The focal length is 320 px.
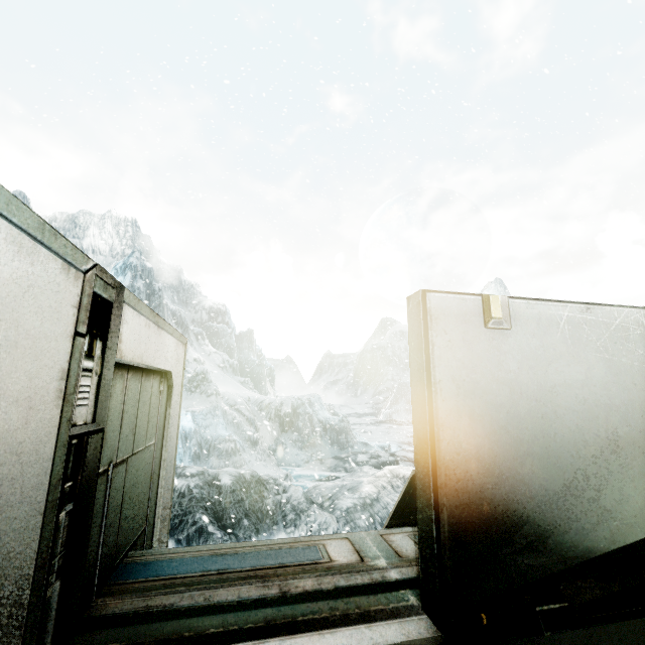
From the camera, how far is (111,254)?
38.9 metres

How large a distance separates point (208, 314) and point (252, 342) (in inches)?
293

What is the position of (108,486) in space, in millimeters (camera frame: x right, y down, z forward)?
(-960, 734, 1445)

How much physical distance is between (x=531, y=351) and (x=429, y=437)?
665 millimetres

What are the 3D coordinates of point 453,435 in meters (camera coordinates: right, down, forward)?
(0.54, 0.47, 1.34)

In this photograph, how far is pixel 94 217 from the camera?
4034 centimetres

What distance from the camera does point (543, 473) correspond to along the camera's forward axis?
1.40m

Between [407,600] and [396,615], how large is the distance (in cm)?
12

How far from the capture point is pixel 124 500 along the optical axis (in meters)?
1.65

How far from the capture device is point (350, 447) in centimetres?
2795

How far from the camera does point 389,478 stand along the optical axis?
54.9 feet

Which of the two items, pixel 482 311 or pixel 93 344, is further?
pixel 482 311

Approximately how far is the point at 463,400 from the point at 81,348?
1.48 m

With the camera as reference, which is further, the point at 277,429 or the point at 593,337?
the point at 277,429

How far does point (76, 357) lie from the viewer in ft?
3.52

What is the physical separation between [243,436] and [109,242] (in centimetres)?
3251

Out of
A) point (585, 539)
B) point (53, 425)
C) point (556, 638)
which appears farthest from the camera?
point (585, 539)

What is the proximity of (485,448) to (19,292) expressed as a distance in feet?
5.45

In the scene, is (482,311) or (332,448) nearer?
(482,311)

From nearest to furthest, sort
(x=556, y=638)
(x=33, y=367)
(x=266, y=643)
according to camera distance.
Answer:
(x=33, y=367) < (x=266, y=643) < (x=556, y=638)

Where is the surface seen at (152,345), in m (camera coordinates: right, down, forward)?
(-0.99, 0.13, 1.89)

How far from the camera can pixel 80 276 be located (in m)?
1.07

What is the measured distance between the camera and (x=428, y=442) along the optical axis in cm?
133
